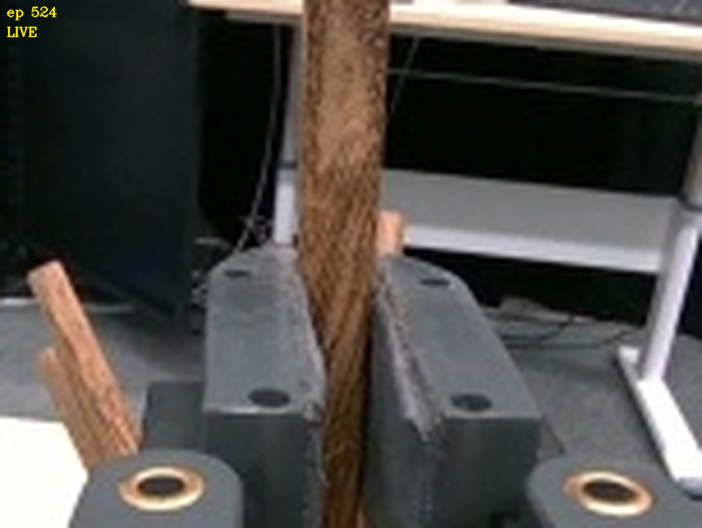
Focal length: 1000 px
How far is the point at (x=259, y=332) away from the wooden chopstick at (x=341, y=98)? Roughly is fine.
A string stretched from the point at (x=259, y=332) to the wooden chopstick at (x=341, y=98) would measure 2 cm.
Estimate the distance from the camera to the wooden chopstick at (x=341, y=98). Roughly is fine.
The distance from the camera to the wooden chopstick at (x=341, y=98) is 10 cm.
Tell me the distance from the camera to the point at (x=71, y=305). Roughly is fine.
Relative to the camera, the point at (x=71, y=305) sits at a depth of 20 cm.
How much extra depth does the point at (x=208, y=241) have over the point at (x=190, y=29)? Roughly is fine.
Relative to the camera, the point at (x=208, y=241) is deeper than the point at (x=190, y=29) by 56 cm.
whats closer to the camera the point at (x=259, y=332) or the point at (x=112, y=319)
In this photo, of the point at (x=259, y=332) and the point at (x=112, y=319), the one closer to the camera is the point at (x=259, y=332).
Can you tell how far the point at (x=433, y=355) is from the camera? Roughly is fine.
From the viewpoint of this photo, the point at (x=433, y=355) is 9 cm away.
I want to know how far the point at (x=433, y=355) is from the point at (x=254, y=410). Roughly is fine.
The vector from the point at (x=433, y=355) to the point at (x=254, y=410) has a length of 2 cm.
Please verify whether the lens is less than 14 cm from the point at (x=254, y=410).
Yes
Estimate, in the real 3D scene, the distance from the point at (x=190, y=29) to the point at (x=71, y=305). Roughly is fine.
The vector from the point at (x=190, y=29) to the point at (x=71, y=305) has a length of 144 cm.
